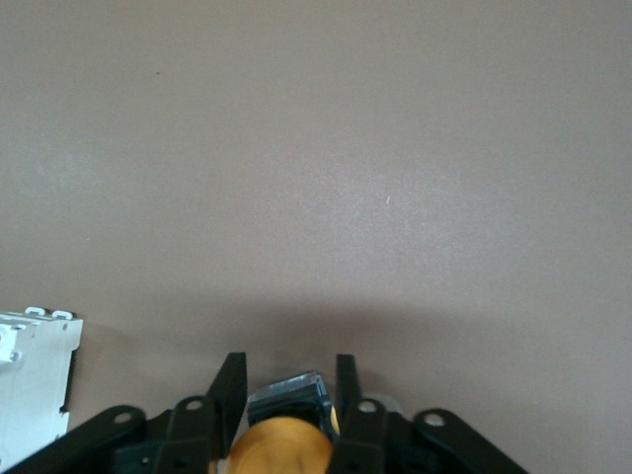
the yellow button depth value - 12.8 centimeters
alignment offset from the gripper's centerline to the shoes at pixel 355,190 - Shoes not found
